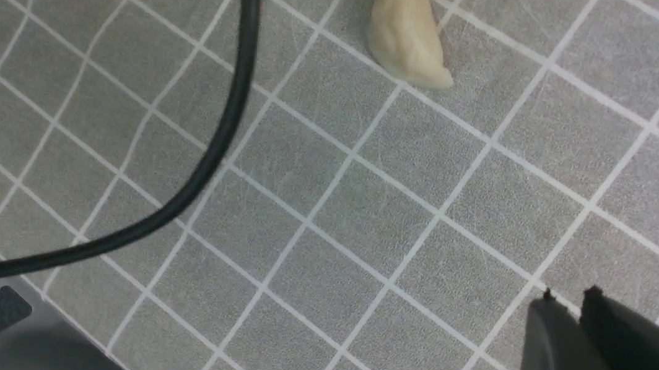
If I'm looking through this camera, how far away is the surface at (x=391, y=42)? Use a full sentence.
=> Measured from the camera, the surface at (x=391, y=42) is 0.240 meters away.
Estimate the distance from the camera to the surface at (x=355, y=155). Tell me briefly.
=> The surface at (x=355, y=155) sits 0.261 meters from the camera.
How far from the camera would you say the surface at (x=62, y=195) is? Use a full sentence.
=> The surface at (x=62, y=195) has a depth from the camera of 0.302 meters.
